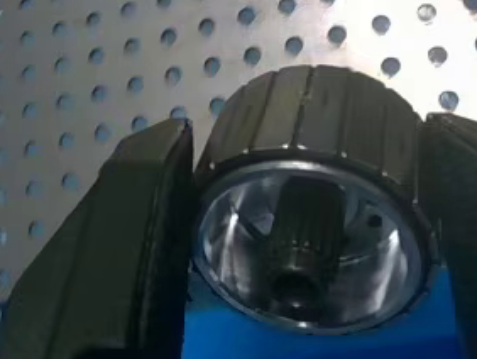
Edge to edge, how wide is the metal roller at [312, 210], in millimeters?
approximately 30 mm
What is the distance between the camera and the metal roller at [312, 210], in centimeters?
approximately 9.2 cm
